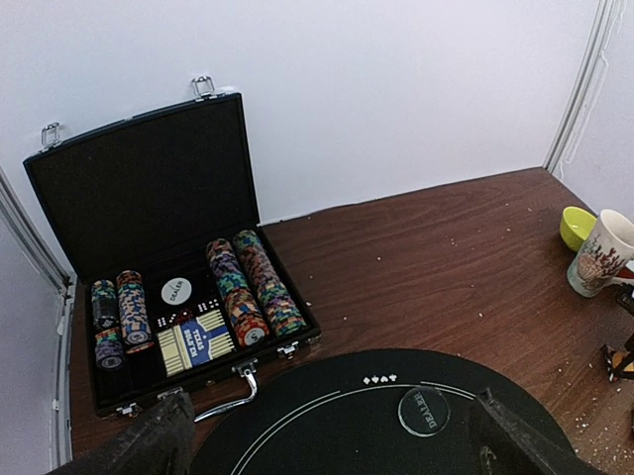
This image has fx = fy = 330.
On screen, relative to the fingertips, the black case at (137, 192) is higher.
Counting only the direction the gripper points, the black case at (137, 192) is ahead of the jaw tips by 31.8 cm.
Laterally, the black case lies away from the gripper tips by 25.8 cm to the left.
